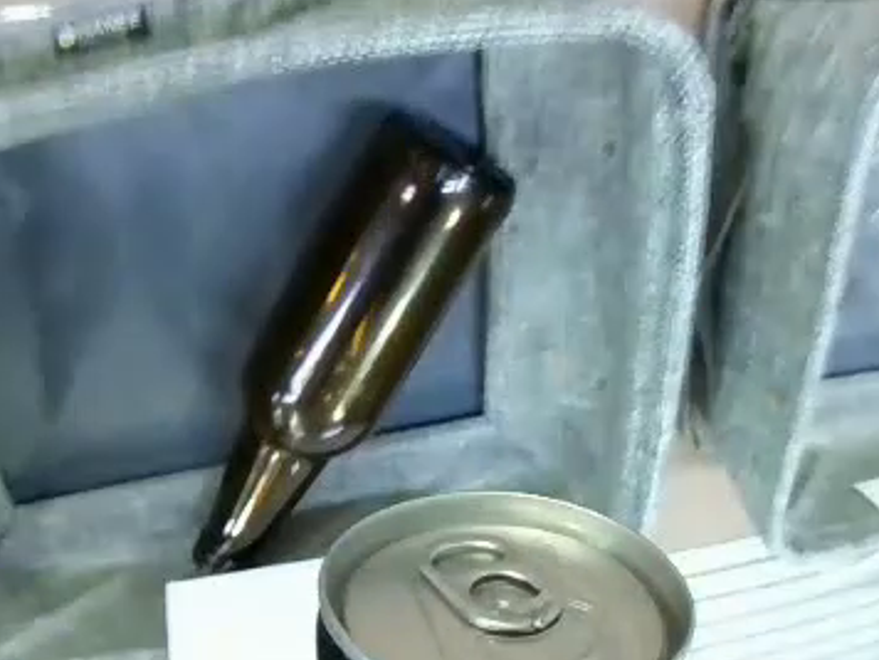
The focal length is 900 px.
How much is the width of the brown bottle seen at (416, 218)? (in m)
0.051 meters
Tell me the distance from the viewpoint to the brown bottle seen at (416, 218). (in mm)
291 millimeters
